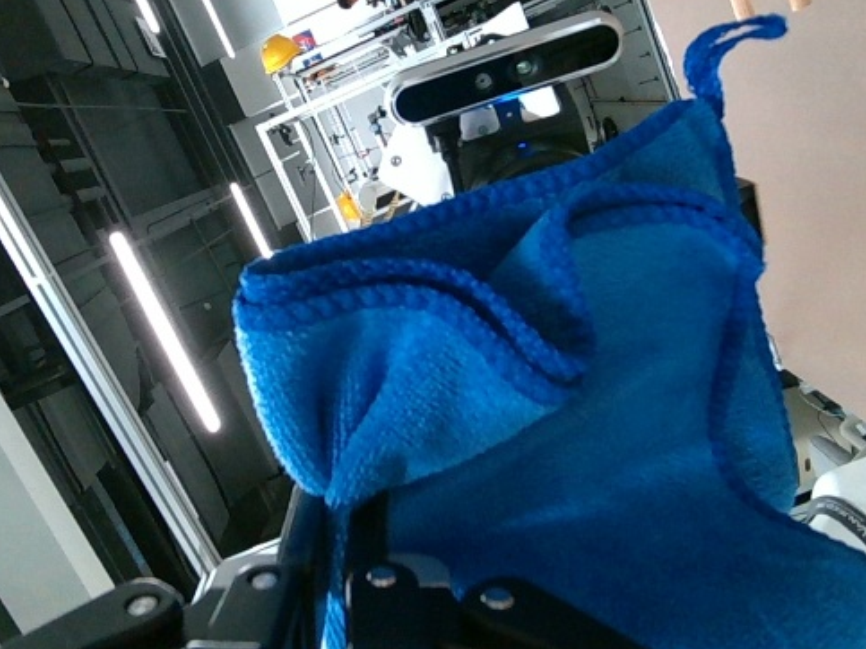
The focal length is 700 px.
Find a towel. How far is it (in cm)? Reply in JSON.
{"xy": [531, 357], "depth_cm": 13.1}
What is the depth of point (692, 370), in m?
0.151
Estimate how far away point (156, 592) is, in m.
0.112
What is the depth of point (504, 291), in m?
0.137
